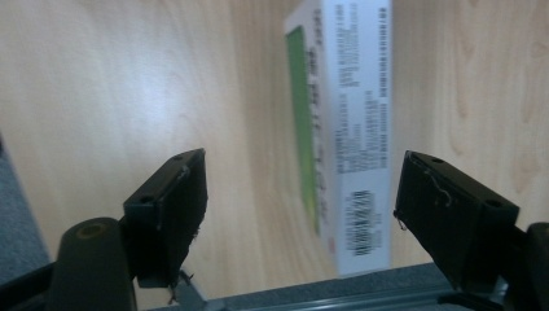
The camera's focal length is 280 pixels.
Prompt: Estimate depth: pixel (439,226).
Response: 3.1 inches

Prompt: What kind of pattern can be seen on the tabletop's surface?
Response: Light wood grain

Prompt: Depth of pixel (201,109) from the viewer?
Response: 8.1 inches

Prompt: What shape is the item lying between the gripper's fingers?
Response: A long rectangular box

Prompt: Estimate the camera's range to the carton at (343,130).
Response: 5.0 inches

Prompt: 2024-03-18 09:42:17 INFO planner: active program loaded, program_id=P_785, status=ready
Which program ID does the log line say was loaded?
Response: The loaded program ID is P_785.

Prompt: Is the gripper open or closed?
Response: The gripper is open.

